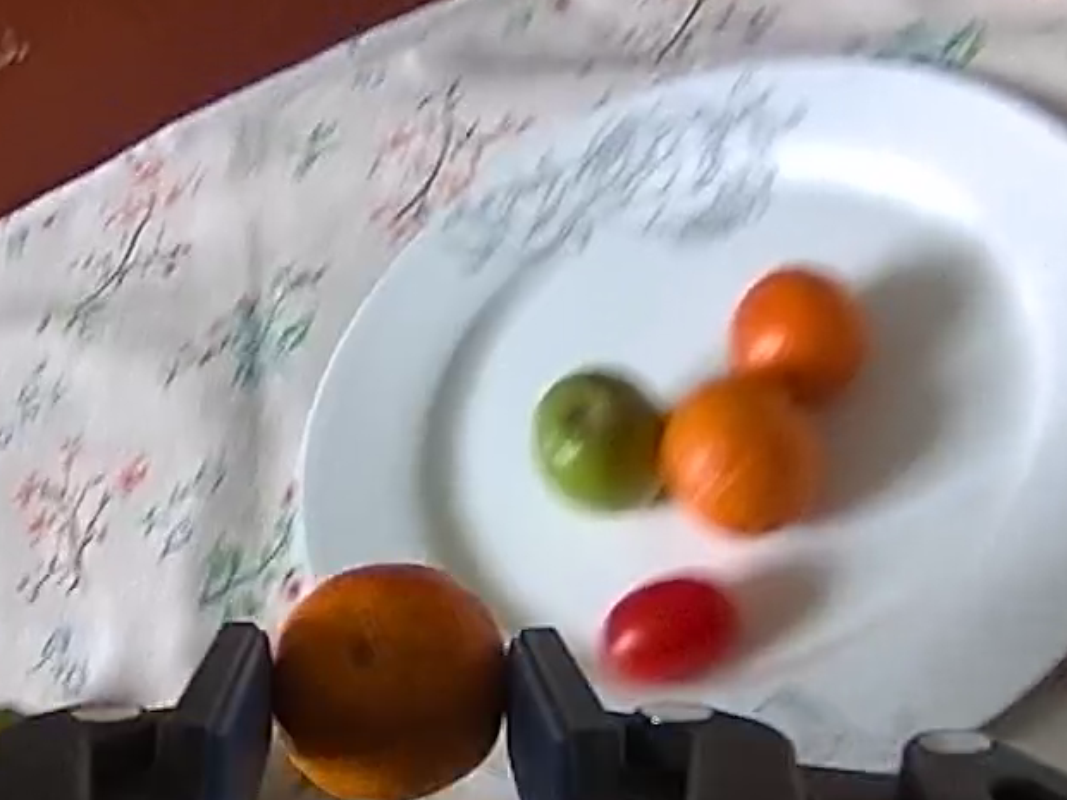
[request] Suppose a sheet of paper hides the photo's left half. Would most of the plate at 1054,233 be hidden?
A: yes B: no
[reply] B
[request] If your eyes travel up the frame, which of the green fruit at 598,441 or the red cherry tomato at 672,632 is the final one they meet?
A: the green fruit B: the red cherry tomato
[reply] A
[request] Would panning the wrist camera slightly left bring the plate at 1054,233 nearer the image centre?
A: no B: yes
[reply] A
